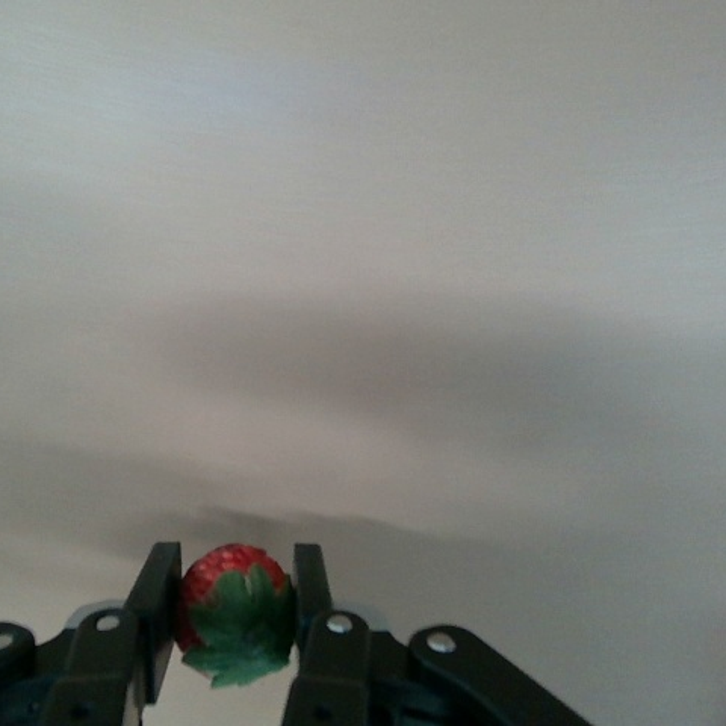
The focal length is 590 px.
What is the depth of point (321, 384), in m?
0.177
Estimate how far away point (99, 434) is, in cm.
18.6
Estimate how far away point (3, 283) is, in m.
0.176
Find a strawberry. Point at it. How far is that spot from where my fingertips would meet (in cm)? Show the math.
Where the fingertips would meet: pixel (240, 578), depth ≈ 16.4 cm
Strawberry: pixel (236, 604), depth ≈ 13.4 cm
Ahead = object depth - fingertip depth = 13.4 - 16.4 = -3.0 cm
Right of the fingertips ≈ 0.1 cm
Down from the fingertips ≈ -0.5 cm
Total distance = √(ahead² + right² + down²) = √((-3.0)² + 0.1² + (-0.5)²) = 3.0 cm
